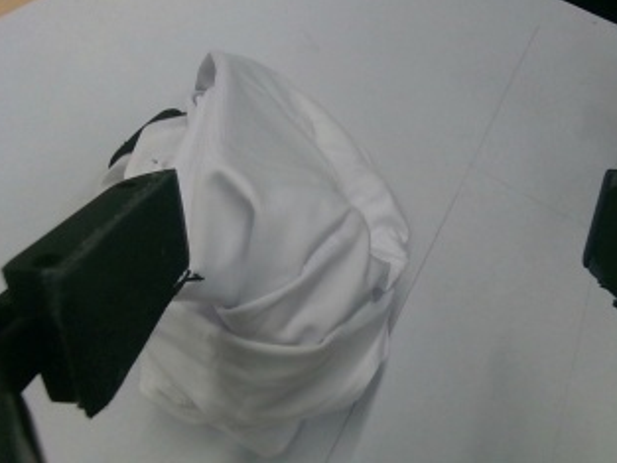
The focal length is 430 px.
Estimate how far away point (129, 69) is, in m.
0.27
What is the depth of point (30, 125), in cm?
23.4
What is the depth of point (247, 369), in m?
0.13
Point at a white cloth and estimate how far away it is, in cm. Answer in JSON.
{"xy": [265, 355], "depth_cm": 12.6}
